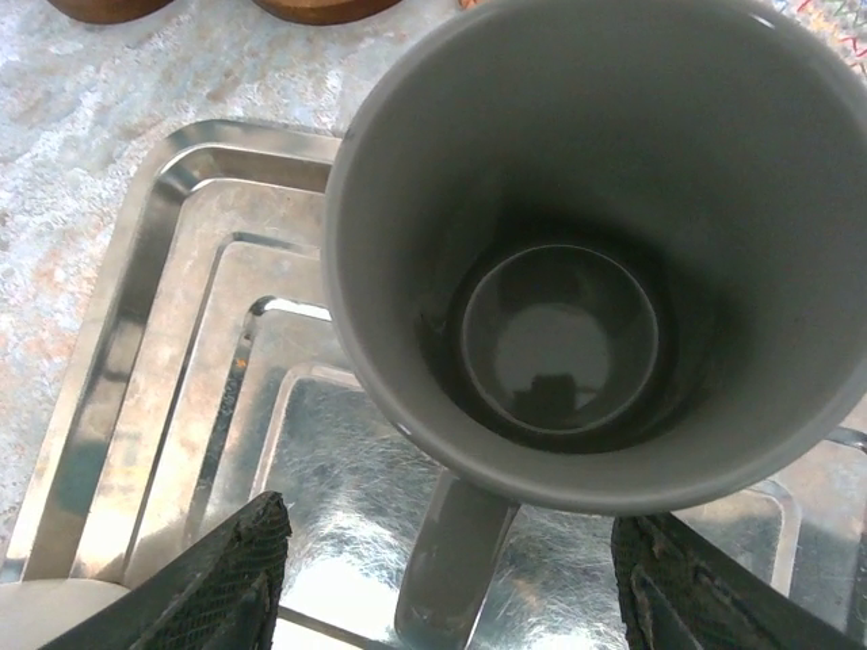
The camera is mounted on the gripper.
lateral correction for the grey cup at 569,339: 41 millimeters right
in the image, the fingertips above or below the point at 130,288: below
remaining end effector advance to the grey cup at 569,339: 90 millimeters
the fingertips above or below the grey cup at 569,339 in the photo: below
